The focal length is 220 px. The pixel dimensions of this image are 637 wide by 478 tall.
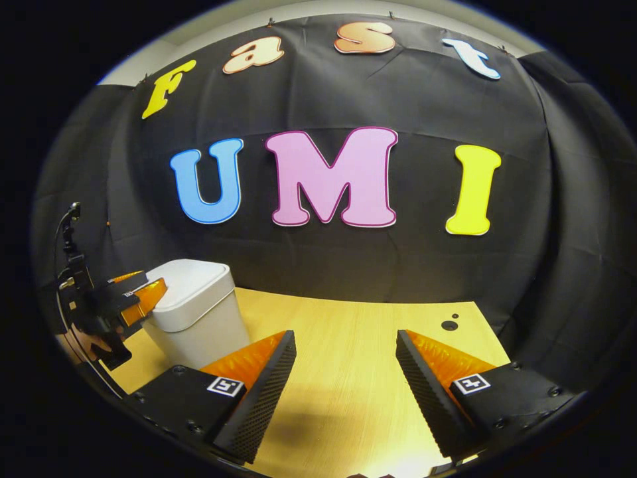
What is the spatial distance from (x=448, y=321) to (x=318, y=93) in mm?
951

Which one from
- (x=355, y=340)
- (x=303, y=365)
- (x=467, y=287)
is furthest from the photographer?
(x=467, y=287)

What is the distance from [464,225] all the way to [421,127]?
0.372 m

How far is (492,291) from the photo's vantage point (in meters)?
0.611

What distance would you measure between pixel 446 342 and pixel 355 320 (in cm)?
31.4

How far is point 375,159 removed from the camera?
544 mm

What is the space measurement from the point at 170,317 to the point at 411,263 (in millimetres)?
665

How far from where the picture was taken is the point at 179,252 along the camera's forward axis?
0.776 metres

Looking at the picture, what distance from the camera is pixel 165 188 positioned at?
0.643 meters

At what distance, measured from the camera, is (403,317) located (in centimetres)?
63.6

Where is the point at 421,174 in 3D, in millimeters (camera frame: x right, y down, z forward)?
(294, -216, 537)

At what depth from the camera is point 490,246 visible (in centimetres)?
56.0

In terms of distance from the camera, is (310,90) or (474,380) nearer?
(474,380)

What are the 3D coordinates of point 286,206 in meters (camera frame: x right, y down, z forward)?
(-0.099, -0.113, 0.635)

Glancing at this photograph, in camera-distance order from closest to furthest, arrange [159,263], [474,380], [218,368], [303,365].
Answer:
[474,380]
[218,368]
[303,365]
[159,263]

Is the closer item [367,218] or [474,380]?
[474,380]

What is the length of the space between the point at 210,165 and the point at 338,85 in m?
0.514

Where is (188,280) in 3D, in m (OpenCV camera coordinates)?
(-0.254, 0.088, 0.350)

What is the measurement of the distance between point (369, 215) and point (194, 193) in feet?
2.028

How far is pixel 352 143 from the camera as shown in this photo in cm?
54.0

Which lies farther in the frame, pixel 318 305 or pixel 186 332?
pixel 318 305

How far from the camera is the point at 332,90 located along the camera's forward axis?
19.72 inches

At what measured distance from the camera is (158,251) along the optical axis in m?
0.739
